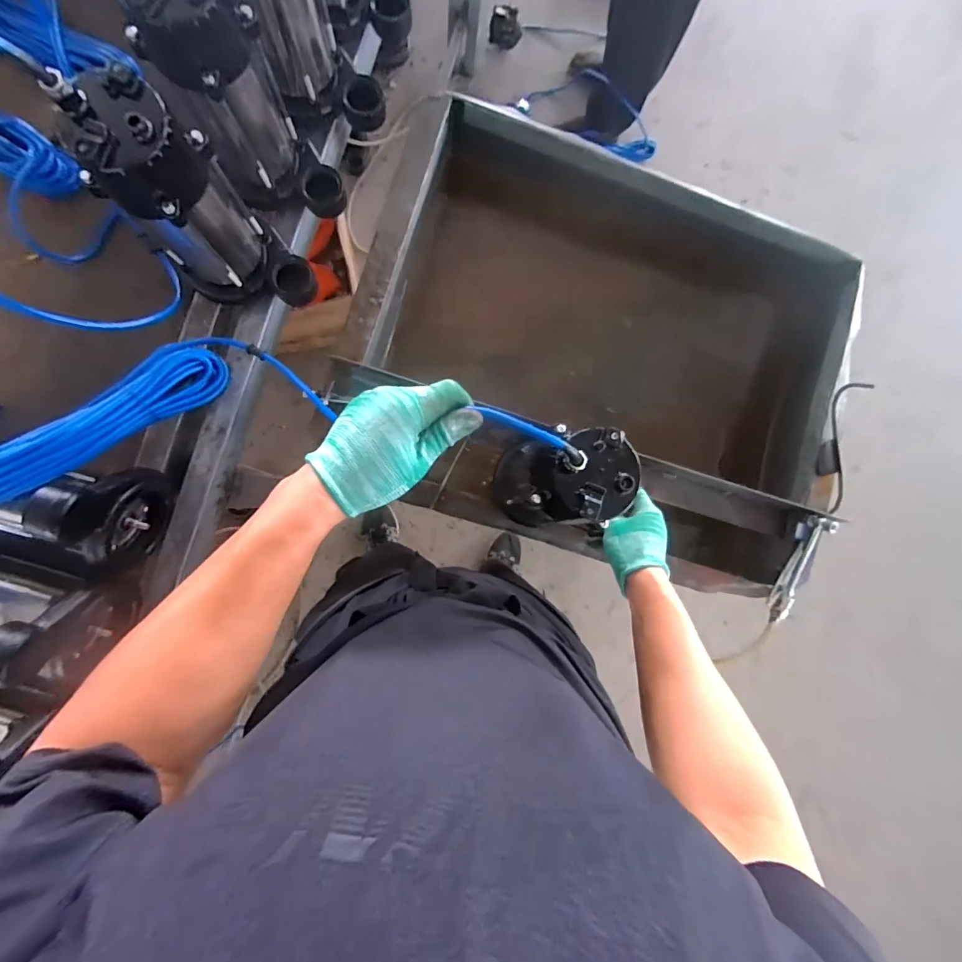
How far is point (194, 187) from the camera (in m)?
0.407
